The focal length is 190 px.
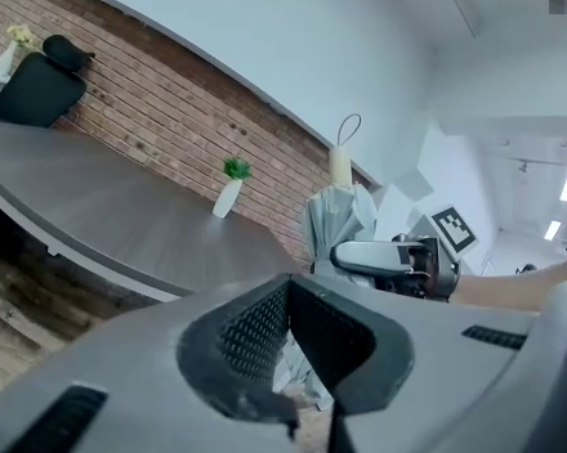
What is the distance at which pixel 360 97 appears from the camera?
1097 millimetres

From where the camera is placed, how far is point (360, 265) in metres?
0.172

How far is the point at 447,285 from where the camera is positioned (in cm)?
15.9

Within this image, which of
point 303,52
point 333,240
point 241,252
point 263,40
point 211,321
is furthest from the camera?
point 303,52

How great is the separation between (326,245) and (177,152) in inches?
41.94

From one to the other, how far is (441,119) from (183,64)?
1927 mm

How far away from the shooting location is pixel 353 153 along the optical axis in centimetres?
121.0

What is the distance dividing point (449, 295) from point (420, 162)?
143.3 cm

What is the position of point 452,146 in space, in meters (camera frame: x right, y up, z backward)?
(1.629, 0.684, -1.382)

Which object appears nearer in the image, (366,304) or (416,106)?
(366,304)

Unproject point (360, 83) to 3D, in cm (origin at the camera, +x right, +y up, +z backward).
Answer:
(54.6, 98.5, -106.2)

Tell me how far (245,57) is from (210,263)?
1010mm

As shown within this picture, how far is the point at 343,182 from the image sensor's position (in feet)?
0.742

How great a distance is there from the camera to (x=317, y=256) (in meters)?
0.199

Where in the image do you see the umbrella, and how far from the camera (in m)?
(335, 219), 0.178 m

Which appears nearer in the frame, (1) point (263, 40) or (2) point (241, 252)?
(2) point (241, 252)

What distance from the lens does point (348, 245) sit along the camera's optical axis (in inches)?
6.99

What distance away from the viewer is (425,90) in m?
1.310
